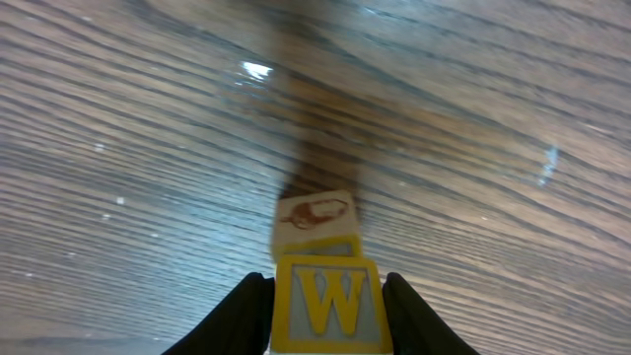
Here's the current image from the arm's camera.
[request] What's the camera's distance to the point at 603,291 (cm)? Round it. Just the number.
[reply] 16
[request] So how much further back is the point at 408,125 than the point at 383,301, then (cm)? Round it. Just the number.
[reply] 3
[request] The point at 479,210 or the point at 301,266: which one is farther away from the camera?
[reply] point at 479,210
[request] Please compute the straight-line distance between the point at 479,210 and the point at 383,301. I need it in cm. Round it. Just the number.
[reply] 7
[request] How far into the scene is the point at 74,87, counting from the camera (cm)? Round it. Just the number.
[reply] 11
